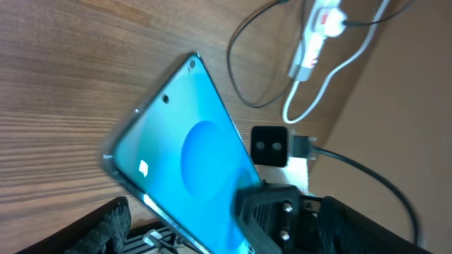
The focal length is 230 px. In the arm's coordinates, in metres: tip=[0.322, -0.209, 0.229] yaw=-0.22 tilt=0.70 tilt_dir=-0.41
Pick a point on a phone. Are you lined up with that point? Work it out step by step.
Phone: pixel (176, 158)
Spot straight below the gripper: (195, 178)
Gap right in the image ≈ -0.006 m
Gap up in the image ≈ 0.014 m
Image right, in the arm's axes = (cos(yaw), sin(yaw)) = (cos(-0.22), sin(-0.22)) = (0.976, -0.218)
Image up, in the arm's axes = (-sin(yaw), cos(yaw)) = (0.218, 0.976)
Move = gap right × image right + gap up × image up = -0.006 × (0.976, -0.218) + 0.014 × (0.218, 0.976) = (-0.003, 0.015) m
Target = tip + move = (0.322, -0.209) + (-0.003, 0.015) = (0.319, -0.194) m
Distance to move = √((-0.003)² + 0.015²) = 0.015 m
Lined up (within 0.02 m)? 0.015 < 0.02, so yes
